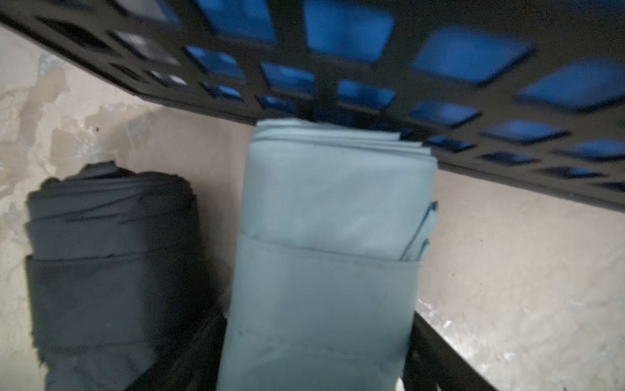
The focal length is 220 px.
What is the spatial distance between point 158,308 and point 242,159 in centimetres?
6.5

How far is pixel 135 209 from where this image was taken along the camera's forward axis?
0.07 metres

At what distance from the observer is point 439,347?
69mm

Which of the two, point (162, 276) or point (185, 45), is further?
point (162, 276)

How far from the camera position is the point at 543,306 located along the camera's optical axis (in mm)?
103

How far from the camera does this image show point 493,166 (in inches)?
3.41

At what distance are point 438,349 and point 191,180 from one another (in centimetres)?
11.9

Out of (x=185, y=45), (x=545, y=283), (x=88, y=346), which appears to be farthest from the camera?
(x=545, y=283)

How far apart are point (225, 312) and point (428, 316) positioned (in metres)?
0.10

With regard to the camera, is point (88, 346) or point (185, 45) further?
point (88, 346)

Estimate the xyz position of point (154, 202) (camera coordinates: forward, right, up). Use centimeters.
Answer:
(7.7, -5.4, -0.3)

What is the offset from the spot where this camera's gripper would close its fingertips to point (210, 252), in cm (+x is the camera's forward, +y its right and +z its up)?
(1.2, -4.9, 2.4)

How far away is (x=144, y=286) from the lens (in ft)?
0.25

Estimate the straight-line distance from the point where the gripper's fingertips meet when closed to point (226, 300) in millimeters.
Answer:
42

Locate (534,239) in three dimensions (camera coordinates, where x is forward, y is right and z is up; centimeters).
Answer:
(10.3, 10.6, -2.0)

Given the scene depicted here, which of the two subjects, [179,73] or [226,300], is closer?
[179,73]

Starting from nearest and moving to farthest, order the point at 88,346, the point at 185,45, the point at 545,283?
the point at 185,45
the point at 88,346
the point at 545,283

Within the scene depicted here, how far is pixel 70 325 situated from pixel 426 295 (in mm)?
144

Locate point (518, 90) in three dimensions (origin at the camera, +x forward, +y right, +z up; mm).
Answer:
(42, 41, 19)

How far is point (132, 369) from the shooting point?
0.247ft

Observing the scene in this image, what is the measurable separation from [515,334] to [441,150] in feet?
0.30

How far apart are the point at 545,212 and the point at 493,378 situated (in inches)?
3.03

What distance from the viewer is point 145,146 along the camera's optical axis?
0.11 m

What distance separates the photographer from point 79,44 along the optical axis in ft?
0.23

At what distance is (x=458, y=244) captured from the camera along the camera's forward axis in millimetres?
105

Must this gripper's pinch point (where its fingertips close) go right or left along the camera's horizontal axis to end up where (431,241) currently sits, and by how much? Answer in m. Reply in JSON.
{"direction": "right", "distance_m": 0.058}

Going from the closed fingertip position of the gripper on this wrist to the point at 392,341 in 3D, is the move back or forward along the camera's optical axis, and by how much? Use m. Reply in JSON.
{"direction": "back", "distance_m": 0.026}
